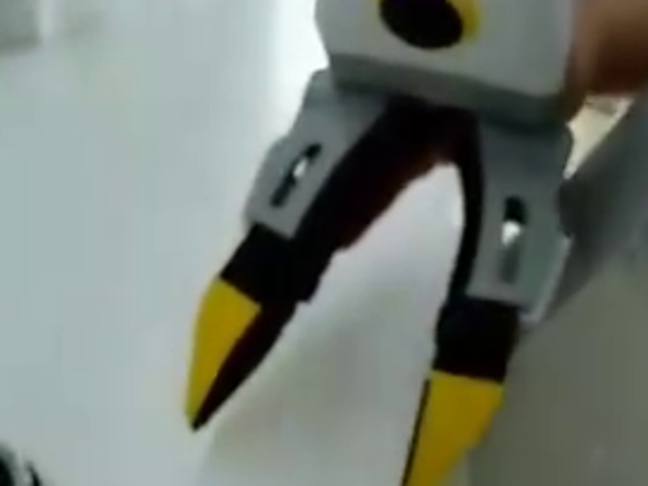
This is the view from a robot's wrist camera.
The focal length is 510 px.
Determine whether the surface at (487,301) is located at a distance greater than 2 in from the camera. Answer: yep
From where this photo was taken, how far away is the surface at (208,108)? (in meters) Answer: Looks like 0.417 m.
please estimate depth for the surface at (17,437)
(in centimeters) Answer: I'd say 15.2 cm.
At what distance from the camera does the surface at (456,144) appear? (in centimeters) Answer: It's about 17.2 cm away.
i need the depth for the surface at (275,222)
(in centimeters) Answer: It's roughly 16.2 cm from the lens.
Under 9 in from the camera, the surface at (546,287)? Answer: yep
